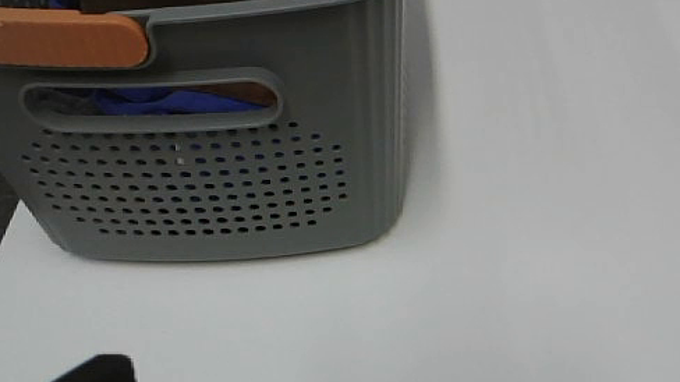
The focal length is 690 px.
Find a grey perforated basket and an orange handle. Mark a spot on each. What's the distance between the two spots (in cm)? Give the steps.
Grey perforated basket: at (301, 174), depth: about 38.3 cm
Orange handle: at (35, 38), depth: about 28.9 cm
Difference in the image plane: about 10.8 cm
Depth difference = 38.3 - 28.9 = 9.4 cm
Total distance = sqrt(difference in the image plane^2 + depth difference^2) = sqrt(10.8^2 + 9.4^2) = 14.3 cm
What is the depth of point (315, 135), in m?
0.361
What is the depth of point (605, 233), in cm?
45.2
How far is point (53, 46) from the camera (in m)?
0.292
